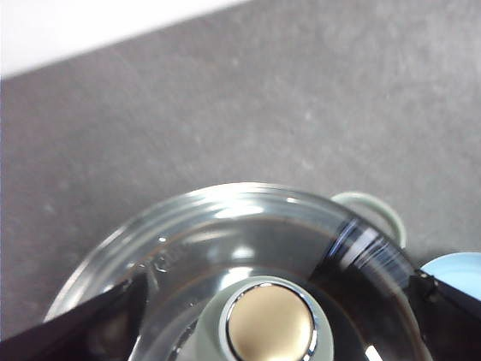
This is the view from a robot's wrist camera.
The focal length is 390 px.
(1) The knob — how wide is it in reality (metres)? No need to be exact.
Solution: 0.04 m
